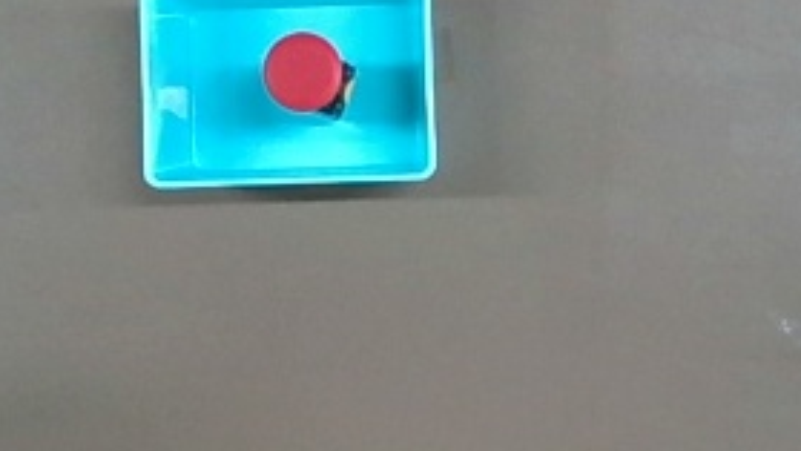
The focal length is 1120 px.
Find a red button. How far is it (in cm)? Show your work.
Position in the image: (308, 73)
Opposite edges: (262, 73), (351, 73)
Span in the image = 351 − 262 = 89 px
Actual span ≈ 4.3 cm
Distance from the camera = focal length × actual span / span in the image = 1120 × 4.3 / 89 = 54.1 cm
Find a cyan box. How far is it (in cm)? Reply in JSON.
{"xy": [179, 81], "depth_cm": 59.4}
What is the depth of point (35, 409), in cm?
61.7
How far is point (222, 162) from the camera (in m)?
0.616
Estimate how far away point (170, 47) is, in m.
0.586
